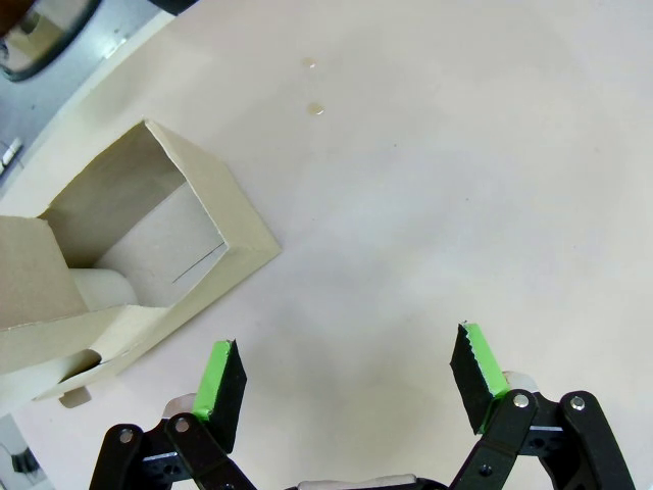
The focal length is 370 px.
the spot at 38,87 depth (cm) = 135.4
real distance the spot at 160,335 to the spot at 104,16 (cm) = 191.7
viewer distance to the spot at 319,300 (cm) = 24.5
the spot at 104,16-the spot at 296,168 closer to camera = spot at 296,168
the spot at 134,361 z distance from camera (cm) = 25.9
the spot at 411,280 distance from lens (cm) = 23.6
